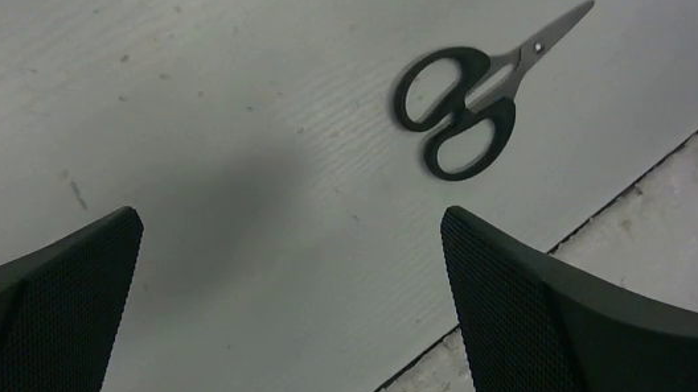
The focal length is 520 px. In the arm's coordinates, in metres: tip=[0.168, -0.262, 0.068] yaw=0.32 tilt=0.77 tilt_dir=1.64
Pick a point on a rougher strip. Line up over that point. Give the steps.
Rougher strip: pixel (653, 250)
Where the gripper would land: (251, 200)
Gap right in the image ~ 0.212 m
Gap up in the image ~ -0.035 m
Image right, in the arm's axes = (cos(yaw), sin(yaw)) = (cos(0.32), sin(0.32)) = (0.949, 0.315)
Image up, in the arm's axes = (-sin(yaw), cos(yaw)) = (-0.315, 0.949)
Move = gap right * image right + gap up * image up = 0.212 * (0.949, 0.315) + (-0.035) * (-0.315, 0.949) = (0.212, 0.034) m
Goal = tip + move = (0.168, -0.262) + (0.212, 0.034) = (0.380, -0.228) m
Length of the move = sqrt(0.212**2 + 0.034**2) = 0.215 m
Lined up before moving (within 0.02 m)? 0.215 >= 0.02, so no
